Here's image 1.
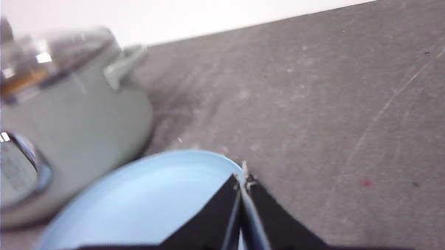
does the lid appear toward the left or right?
left
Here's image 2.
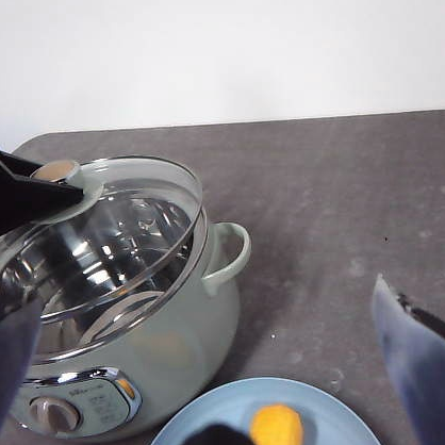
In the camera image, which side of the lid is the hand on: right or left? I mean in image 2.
right
